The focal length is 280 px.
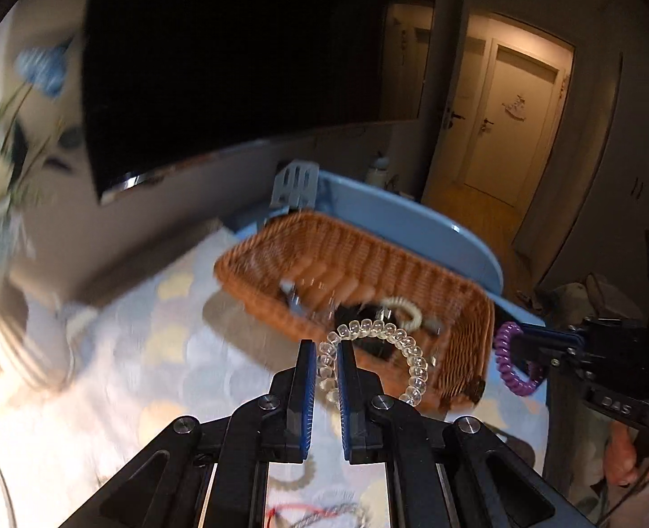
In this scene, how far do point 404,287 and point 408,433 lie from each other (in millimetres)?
299

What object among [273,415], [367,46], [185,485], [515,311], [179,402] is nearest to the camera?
[185,485]

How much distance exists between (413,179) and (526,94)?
263.1 cm

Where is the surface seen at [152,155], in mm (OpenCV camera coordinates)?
(-166, -107, 217)

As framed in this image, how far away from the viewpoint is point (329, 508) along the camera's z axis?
0.526 ft

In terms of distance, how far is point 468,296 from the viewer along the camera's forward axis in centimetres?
31.5

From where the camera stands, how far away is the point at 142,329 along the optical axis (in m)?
0.267

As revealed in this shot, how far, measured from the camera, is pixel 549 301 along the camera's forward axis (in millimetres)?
1021

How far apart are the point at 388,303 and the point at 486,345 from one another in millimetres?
130

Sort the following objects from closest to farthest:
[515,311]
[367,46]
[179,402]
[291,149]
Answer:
[179,402] < [515,311] < [367,46] < [291,149]

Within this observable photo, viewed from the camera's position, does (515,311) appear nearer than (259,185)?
Yes

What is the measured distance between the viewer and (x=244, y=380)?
9.82 inches

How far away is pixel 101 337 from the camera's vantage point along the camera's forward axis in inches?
9.52

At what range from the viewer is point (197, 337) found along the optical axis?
0.915ft

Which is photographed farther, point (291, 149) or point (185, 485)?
point (291, 149)

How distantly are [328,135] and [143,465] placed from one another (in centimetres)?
67.9

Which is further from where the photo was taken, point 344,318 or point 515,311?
point 515,311

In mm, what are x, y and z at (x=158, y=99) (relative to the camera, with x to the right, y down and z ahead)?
(-155, -156, 191)

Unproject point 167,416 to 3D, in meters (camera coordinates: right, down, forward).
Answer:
(-0.150, 0.142, 0.203)

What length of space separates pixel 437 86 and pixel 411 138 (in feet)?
1.226

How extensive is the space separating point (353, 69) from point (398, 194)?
26.45 inches

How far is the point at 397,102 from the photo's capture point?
0.643 m

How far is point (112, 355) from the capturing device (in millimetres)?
233
